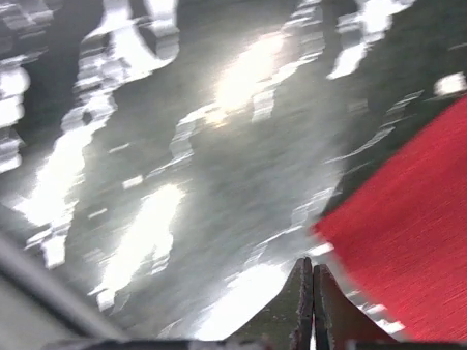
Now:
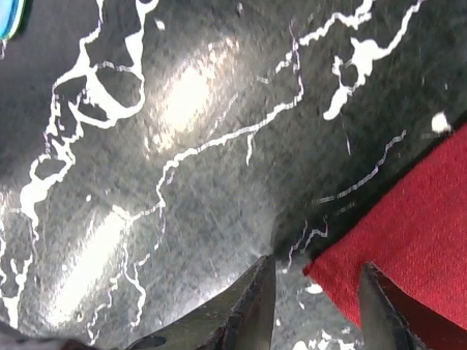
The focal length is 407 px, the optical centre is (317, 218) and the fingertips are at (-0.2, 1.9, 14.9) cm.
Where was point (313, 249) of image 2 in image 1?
[327, 206]
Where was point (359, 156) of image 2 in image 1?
[375, 114]
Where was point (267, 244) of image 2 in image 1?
[284, 199]
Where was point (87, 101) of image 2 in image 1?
[111, 57]
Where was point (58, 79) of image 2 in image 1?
[85, 36]
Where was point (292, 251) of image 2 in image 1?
[307, 207]
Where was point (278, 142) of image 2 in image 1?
[294, 98]
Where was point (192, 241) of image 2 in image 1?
[214, 192]
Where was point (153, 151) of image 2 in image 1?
[178, 103]
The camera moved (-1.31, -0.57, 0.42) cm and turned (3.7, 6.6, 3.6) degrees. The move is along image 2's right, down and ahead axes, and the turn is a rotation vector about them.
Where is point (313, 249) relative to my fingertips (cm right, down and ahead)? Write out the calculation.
Match in image 1: (327, 206)
Lens distortion: small
Corrected for the turn = (327, 206) rotated by (-3.7, -6.6, -3.6) degrees = (280, 233)
Shift in x = 280 − 313 = -33 px
Pixels from centre = 280 − 317 = -37 px
Depth = (focal length × move right − pixels from centre × move ahead) ÷ shift = (407 × (-1.31) − (-37) × 0.42) ÷ (-33) = (-533.17 − (-15.54)) ÷ (-33) = -517.63 ÷ (-33) = 15.7 cm
Right of the camera = (x − centre x) × depth ÷ focal length = (313 − 317) × 15.7 ÷ 407 = -0.2 cm
Down from the camera = (y − centre y) × depth ÷ focal length = (249 − 218) × 15.7 ÷ 407 = 1.2 cm
From the fingertips = (right, down, depth) − fingertips = (-0.2, 1.2, 15.7) − (-0.2, 1.9, 14.9) = (0.0, -0.7, 0.8) cm
Would closing now pinch that exact spot? maybe
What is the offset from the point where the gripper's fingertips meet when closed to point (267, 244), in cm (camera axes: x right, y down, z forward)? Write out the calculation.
Match in image 1: (284, 199)
Lens distortion: small
Corrected for the turn = (284, 199) rotated by (-3.7, -6.6, -3.6) degrees = (236, 229)
Shift in x = 236 − 267 = -31 px
Pixels from centre = 236 − 317 = -81 px
Depth = (focal length × move right − pixels from centre × move ahead) ÷ shift = (407 × (-1.31) − (-81) × 0.42) ÷ (-31) = (-533.17 − (-34.02)) ÷ (-31) = -499.15 ÷ (-31) = 16.1 cm
Right of the camera = (x − centre x) × depth ÷ focal length = (267 − 317) × 16.1 ÷ 407 = -2.0 cm
Down from the camera = (y − centre y) × depth ÷ focal length = (244 − 218) × 16.1 ÷ 407 = 1.0 cm
From the fingertips = (right, down, depth) − fingertips = (-2.0, 1.0, 16.1) − (-0.2, 1.9, 14.9) = (-1.8, -0.9, 1.2) cm
Would closing now pinch that exact spot? maybe
